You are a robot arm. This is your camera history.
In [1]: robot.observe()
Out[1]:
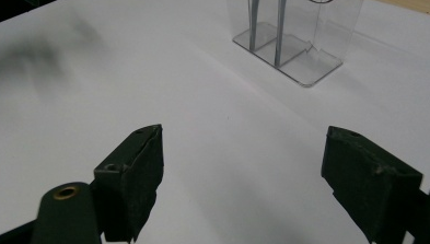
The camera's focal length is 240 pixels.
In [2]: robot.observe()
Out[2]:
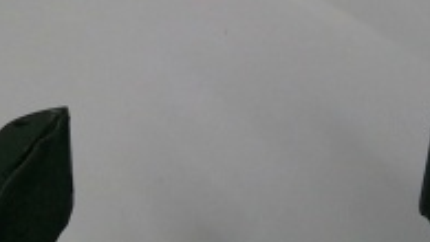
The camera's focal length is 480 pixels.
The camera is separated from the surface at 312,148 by 19.1 centimetres.
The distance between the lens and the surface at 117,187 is 19.0 centimetres.
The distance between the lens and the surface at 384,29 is 22.4 centimetres.
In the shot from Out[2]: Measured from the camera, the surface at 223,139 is 19.8 centimetres away.
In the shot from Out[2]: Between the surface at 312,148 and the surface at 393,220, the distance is 4.0 centimetres.
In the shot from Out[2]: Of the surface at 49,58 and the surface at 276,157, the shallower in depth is the surface at 276,157.
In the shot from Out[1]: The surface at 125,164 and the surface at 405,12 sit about 36.9 centimetres from each other.
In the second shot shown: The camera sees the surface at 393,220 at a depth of 17.0 centimetres.
